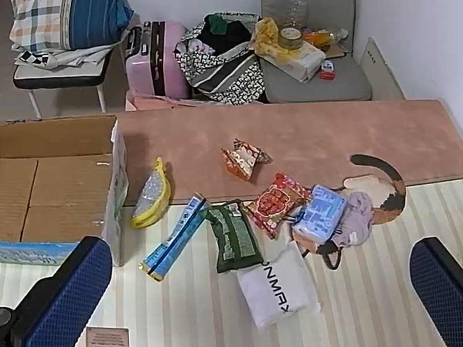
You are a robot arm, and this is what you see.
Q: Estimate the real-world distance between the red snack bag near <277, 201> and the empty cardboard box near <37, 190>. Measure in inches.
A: 19.4 in.
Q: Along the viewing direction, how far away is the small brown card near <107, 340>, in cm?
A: 49.0 cm.
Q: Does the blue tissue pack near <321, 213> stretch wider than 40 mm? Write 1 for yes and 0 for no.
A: 1
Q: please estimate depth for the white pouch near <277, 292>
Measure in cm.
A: 52.4 cm.
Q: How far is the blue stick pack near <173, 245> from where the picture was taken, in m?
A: 0.597 m.
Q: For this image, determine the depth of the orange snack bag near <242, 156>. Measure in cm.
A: 69.2 cm.
